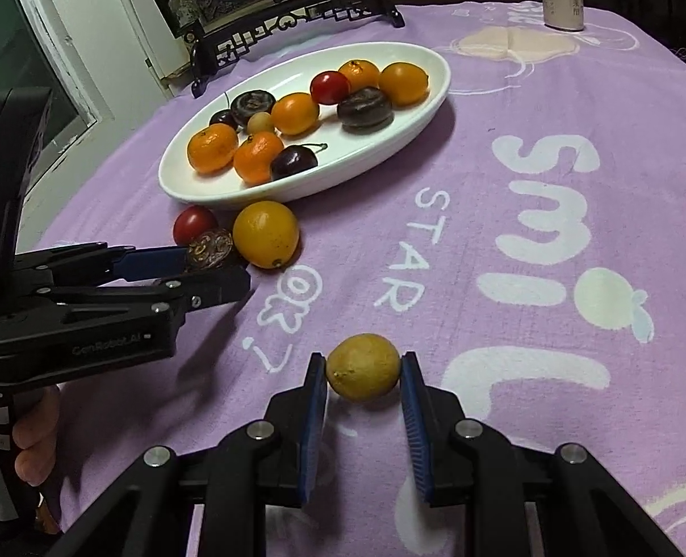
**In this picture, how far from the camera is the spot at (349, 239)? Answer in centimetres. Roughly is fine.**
19 cm

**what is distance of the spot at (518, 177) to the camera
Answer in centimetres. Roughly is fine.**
18 cm

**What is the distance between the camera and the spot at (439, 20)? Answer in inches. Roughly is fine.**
17 in

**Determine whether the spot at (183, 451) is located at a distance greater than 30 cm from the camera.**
no

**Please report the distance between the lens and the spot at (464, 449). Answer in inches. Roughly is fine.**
3 in

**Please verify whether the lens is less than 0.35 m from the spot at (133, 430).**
yes

